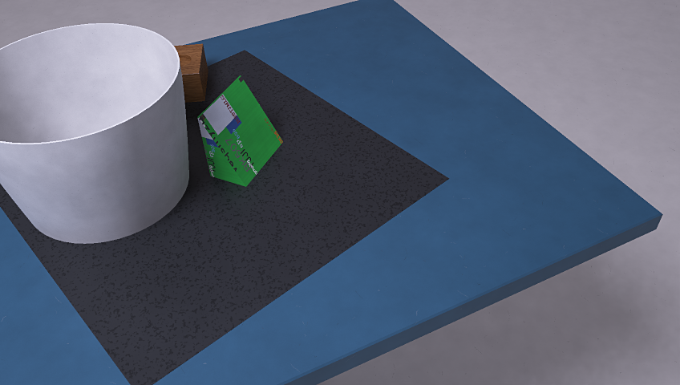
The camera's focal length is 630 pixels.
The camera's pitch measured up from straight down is 47°.
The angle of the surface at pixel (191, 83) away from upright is 0°.
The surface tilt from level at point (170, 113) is 85°.
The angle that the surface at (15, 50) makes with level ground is 86°.
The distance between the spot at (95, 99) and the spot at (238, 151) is 22 centimeters.
